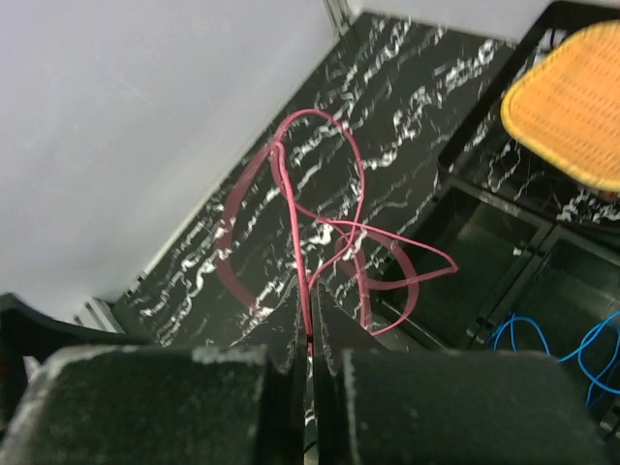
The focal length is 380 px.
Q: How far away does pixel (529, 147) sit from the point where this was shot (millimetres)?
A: Approx. 438 mm.
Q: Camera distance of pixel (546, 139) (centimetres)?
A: Approx. 43 cm.
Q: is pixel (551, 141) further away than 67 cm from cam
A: No.
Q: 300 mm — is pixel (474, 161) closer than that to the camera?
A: No.
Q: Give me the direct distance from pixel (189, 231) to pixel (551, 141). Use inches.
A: Approx. 22 in.
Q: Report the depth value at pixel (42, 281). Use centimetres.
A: Approx. 60 cm.
